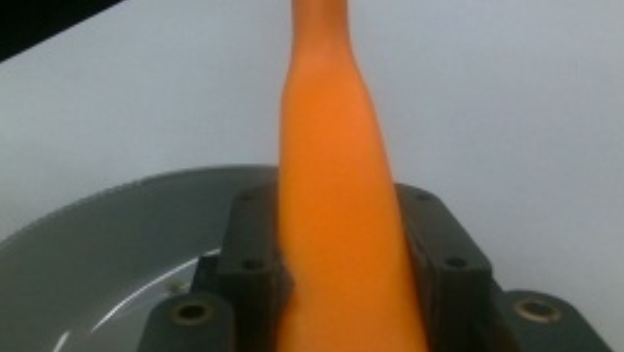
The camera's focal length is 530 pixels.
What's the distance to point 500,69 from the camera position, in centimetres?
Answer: about 27.9 cm
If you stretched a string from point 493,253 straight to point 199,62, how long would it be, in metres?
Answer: about 0.227 m
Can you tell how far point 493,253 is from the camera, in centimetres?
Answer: about 18.6 cm
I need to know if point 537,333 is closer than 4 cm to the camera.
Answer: no
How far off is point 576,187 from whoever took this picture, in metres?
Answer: about 0.206 m
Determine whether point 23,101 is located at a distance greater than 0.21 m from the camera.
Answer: yes
